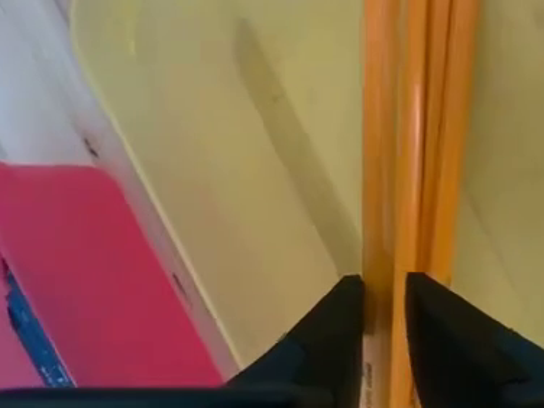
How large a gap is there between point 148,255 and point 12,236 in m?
0.063

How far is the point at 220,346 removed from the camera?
8.89 inches

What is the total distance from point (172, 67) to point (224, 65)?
2.5cm

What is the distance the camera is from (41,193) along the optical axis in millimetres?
189

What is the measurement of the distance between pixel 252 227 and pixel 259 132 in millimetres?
41

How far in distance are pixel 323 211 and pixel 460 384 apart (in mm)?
122

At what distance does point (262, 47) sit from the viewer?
182 mm

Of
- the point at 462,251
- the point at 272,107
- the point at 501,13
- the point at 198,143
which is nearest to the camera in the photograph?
the point at 501,13

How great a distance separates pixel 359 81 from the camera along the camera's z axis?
6.58 inches

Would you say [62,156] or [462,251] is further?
[62,156]

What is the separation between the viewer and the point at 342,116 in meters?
0.174

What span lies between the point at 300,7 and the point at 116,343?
0.470ft

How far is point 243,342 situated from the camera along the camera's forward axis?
0.720 feet

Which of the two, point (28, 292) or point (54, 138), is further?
point (54, 138)

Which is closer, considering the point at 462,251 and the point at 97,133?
the point at 462,251

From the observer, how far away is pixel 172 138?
212mm

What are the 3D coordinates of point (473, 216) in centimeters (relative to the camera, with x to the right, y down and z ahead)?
(7.2, 0.4, 16.0)

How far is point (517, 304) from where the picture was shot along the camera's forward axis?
0.523 feet

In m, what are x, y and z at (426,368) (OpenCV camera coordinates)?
(0.029, 0.031, 0.084)

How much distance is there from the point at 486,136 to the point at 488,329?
100mm

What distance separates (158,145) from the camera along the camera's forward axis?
217 mm

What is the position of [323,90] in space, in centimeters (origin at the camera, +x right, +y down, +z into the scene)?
(2.0, -4.2, 17.5)

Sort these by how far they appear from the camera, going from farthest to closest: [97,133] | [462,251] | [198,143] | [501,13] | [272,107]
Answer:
[97,133] → [198,143] → [272,107] → [462,251] → [501,13]
